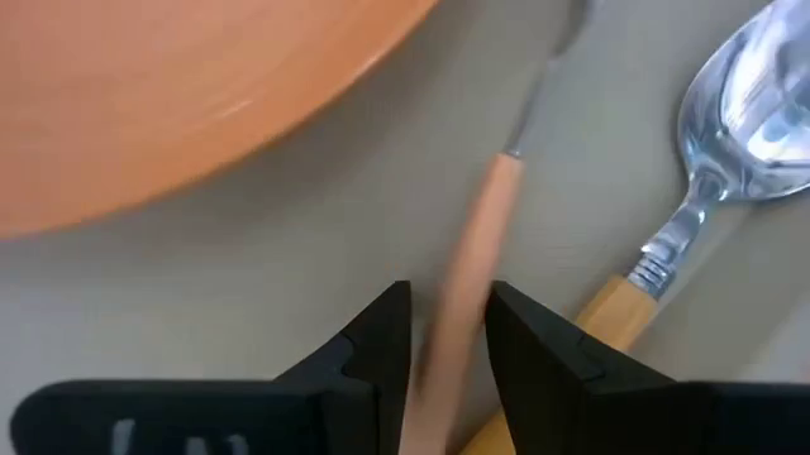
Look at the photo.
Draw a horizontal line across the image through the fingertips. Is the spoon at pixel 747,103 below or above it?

Above

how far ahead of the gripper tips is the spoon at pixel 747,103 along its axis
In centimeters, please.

1.6cm

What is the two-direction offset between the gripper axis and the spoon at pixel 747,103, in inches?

3.1in right, 2.0in up

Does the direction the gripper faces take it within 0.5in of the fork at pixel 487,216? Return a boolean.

False

